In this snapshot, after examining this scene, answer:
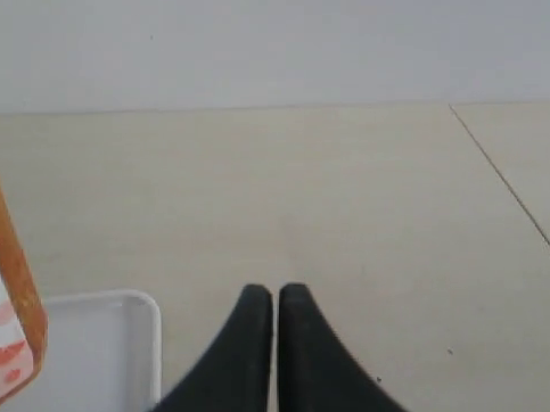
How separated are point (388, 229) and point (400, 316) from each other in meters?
0.115

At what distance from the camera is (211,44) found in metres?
0.688

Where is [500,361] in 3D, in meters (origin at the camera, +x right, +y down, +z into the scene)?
(0.182, 0.125, 0.461)

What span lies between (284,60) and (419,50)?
0.181m

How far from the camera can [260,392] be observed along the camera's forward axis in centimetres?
7.9

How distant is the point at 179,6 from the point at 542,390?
0.533 metres

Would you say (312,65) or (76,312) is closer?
(76,312)

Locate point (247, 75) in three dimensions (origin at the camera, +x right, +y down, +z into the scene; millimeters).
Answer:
(-36, -170, 724)

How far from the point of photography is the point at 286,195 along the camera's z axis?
62.0 centimetres

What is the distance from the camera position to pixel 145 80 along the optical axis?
0.711m

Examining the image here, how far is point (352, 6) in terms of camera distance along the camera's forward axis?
67.5 cm

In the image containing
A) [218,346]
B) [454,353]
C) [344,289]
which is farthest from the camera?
[344,289]

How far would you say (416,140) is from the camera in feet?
2.360

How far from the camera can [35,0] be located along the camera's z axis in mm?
621

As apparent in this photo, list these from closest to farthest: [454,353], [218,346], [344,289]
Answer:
1. [218,346]
2. [454,353]
3. [344,289]

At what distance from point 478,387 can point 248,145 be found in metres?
0.384

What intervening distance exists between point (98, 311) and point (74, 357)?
46 millimetres

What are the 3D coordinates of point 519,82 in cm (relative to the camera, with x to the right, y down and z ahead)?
(34.7, -17.5, 78.6)

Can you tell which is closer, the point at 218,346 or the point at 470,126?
the point at 218,346

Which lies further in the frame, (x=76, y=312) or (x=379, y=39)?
(x=379, y=39)

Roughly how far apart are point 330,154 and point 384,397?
0.618 metres

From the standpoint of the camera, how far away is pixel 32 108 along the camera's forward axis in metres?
0.718

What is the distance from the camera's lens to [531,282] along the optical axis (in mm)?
529
